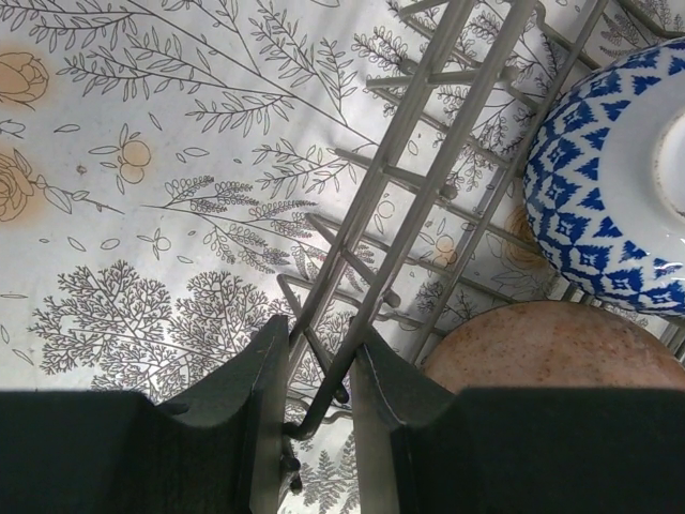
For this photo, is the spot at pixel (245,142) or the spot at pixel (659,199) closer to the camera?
the spot at pixel (659,199)
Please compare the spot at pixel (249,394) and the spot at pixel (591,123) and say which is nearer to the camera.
the spot at pixel (249,394)
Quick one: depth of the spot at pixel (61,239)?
around 17.3 cm
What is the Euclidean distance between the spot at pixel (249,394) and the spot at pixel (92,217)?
around 12.7 cm
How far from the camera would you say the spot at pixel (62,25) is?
around 15.3 cm
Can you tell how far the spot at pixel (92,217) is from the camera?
around 17.4 cm
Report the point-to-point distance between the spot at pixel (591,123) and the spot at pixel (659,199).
around 3.9 cm
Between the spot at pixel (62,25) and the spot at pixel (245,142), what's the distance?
around 7.2 cm
